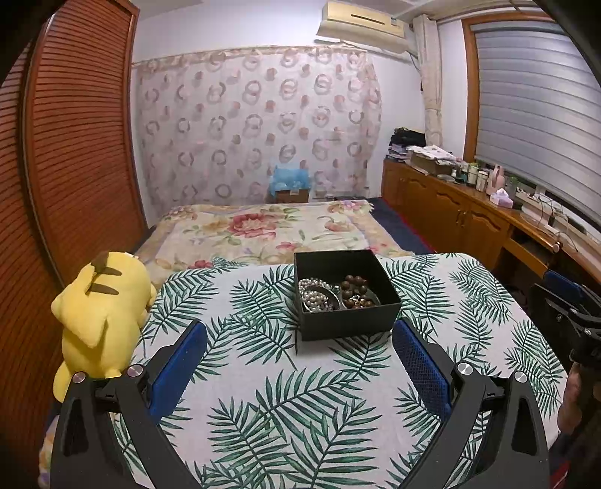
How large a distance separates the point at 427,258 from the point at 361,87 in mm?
2058

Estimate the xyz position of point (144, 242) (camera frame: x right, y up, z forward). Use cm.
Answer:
(-80.6, 6.9, 100.2)

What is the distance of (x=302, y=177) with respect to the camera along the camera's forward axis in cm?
205.4

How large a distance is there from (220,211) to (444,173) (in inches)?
66.52

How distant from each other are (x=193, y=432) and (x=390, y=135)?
8.338 ft

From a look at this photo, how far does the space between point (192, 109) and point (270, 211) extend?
128.4 cm

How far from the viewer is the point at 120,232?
869 mm

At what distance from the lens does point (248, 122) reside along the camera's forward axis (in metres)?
1.760

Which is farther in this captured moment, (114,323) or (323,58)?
(323,58)

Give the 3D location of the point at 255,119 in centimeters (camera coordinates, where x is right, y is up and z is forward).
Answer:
(-39.8, 120.5, 175.6)

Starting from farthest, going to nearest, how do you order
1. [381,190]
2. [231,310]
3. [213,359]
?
[381,190], [231,310], [213,359]

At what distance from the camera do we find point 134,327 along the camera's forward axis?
46.6 cm

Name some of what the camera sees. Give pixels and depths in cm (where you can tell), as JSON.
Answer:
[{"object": "pearl strand", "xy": [316, 297]}, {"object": "black box", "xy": [348, 297], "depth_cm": 31.6}, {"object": "yellow plush toy", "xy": [100, 320]}, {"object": "bed", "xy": [263, 230], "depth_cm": 118.7}, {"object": "table", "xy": [263, 375], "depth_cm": 24.3}]

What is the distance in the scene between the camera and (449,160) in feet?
4.729

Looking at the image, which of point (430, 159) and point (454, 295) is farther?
point (430, 159)

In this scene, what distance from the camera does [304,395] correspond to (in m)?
0.223

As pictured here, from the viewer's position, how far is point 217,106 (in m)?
1.613

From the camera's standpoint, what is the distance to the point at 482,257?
112.2cm
